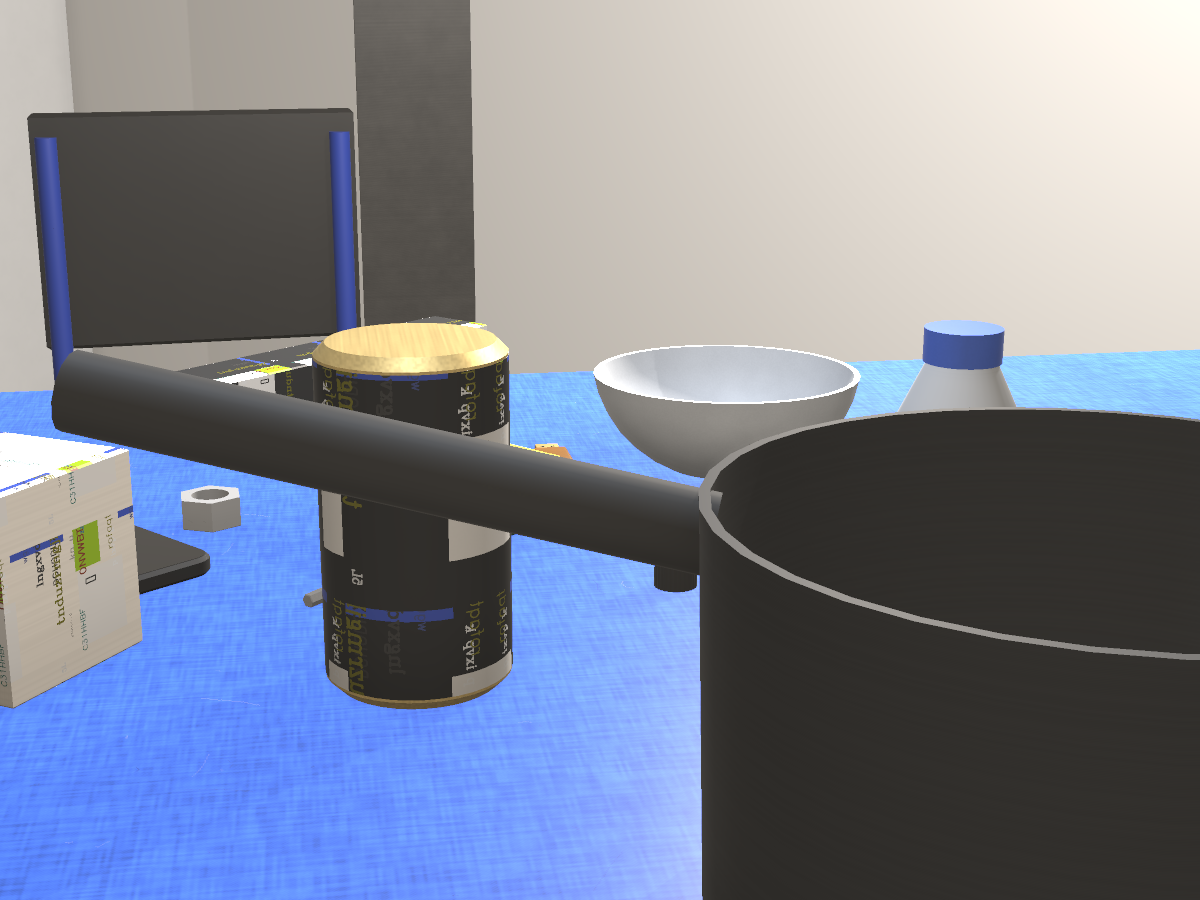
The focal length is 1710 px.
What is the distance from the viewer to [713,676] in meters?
0.41

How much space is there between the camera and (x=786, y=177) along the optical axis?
3.33m

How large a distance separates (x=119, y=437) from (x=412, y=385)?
126 mm

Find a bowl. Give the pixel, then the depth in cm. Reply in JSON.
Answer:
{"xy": [718, 378], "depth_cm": 92.5}

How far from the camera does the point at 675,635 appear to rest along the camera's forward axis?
64.6 cm

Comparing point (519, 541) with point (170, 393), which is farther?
point (519, 541)

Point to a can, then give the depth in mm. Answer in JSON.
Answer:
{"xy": [409, 567], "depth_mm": 563}

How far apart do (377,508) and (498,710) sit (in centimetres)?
8.2

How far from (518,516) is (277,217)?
1964 mm

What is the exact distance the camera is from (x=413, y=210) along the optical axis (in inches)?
139.57

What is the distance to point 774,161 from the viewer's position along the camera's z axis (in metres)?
3.33

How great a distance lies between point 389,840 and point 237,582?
0.772 feet

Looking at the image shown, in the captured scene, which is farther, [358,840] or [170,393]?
[358,840]

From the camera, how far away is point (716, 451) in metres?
0.82

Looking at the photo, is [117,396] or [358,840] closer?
[117,396]

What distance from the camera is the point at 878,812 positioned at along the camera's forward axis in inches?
14.17

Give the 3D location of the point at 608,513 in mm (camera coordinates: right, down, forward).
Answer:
(2, 16, 426)

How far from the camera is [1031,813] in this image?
13.41 inches

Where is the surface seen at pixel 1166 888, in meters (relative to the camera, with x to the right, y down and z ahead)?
(0.112, 0.087, 0.338)
